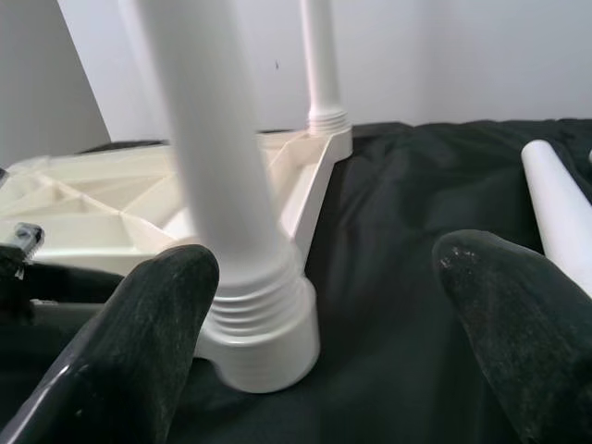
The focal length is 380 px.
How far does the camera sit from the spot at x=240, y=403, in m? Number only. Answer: 0.179
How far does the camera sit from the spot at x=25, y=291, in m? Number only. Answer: 0.199
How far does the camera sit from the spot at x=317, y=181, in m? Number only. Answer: 0.365
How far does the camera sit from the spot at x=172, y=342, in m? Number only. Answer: 0.072
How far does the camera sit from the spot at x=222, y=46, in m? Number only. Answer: 0.142
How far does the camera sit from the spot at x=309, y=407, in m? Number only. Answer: 0.173
